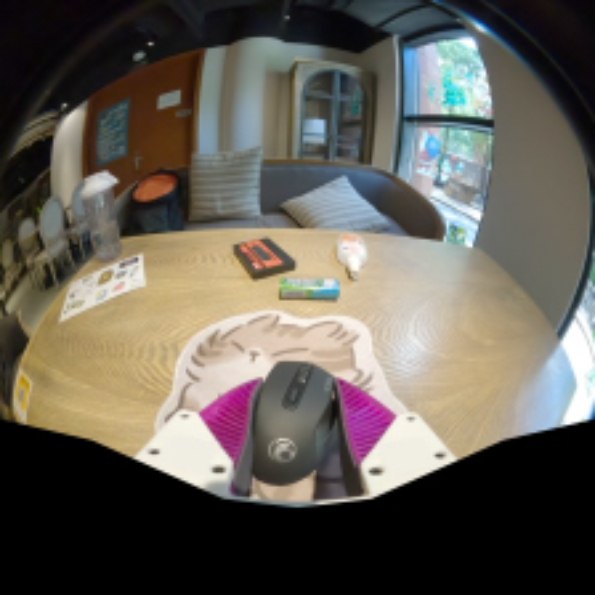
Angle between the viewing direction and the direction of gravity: 53 deg
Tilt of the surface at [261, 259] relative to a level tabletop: 1 deg
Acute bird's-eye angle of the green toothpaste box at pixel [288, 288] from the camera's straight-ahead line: 88 deg
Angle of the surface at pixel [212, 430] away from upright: 56 deg
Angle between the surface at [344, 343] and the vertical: 88 deg
